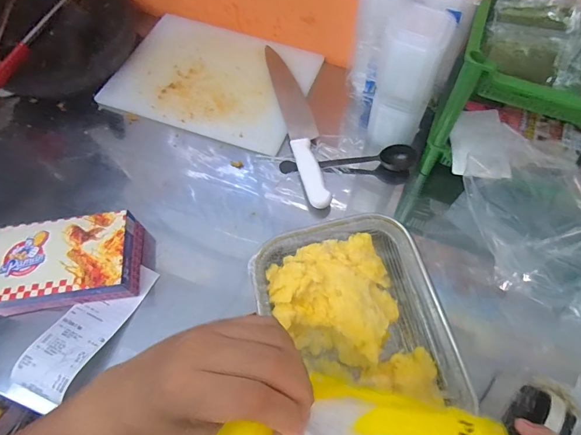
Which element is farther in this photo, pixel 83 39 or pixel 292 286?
pixel 83 39

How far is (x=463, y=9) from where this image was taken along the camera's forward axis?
47.4cm

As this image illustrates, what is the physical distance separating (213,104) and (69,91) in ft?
0.782

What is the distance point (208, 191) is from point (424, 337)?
0.378 meters

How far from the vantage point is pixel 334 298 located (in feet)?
1.510

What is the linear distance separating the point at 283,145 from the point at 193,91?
19.3 centimetres

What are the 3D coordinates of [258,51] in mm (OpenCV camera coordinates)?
(-58, -314, 717)

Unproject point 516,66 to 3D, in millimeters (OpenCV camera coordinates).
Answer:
(293, -195, 469)

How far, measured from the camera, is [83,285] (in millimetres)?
477

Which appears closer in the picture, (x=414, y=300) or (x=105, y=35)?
(x=414, y=300)

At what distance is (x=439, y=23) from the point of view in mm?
449

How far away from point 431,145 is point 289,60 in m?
0.322

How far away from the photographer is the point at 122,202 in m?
0.616

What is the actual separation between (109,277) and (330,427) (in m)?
0.369

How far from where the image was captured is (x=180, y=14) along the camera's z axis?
30.36 inches

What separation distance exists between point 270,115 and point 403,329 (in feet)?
1.338

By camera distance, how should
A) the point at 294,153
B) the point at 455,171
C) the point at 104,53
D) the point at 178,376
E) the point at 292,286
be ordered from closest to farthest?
the point at 178,376 → the point at 292,286 → the point at 455,171 → the point at 294,153 → the point at 104,53

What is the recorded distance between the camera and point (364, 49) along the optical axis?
0.577 m

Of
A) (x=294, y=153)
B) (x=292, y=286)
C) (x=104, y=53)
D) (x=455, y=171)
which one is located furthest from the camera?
(x=104, y=53)

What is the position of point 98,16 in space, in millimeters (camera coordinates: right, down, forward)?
(-337, -356, 690)

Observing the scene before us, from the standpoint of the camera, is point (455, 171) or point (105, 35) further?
point (105, 35)

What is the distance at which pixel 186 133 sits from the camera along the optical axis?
2.098 ft

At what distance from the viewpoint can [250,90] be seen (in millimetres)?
671
